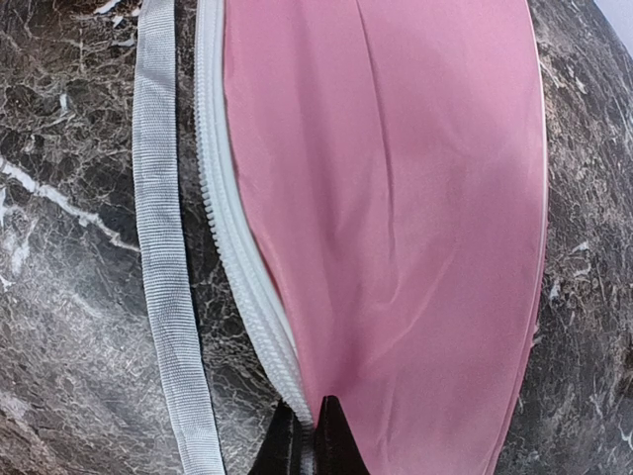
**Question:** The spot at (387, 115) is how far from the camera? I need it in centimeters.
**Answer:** 13.7 centimeters from the camera.

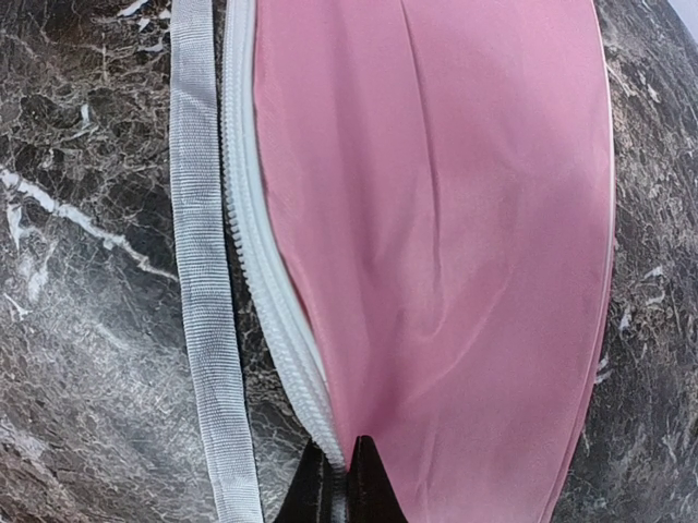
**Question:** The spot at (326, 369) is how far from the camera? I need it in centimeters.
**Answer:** 11.1 centimeters from the camera.

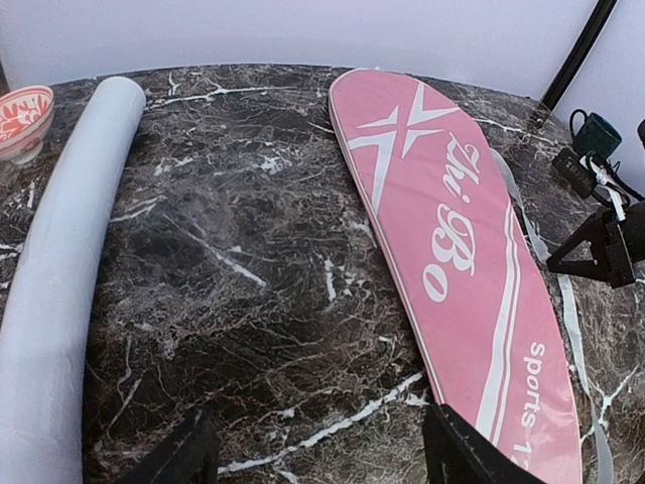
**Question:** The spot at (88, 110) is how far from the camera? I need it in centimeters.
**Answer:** 27.2 centimeters from the camera.

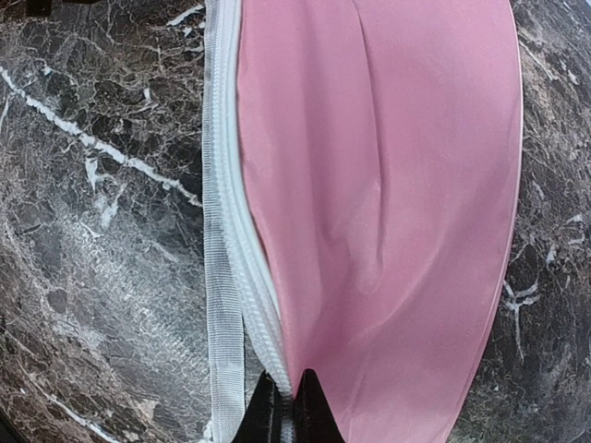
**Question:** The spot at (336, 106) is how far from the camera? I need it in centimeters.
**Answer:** 14.4 centimeters from the camera.

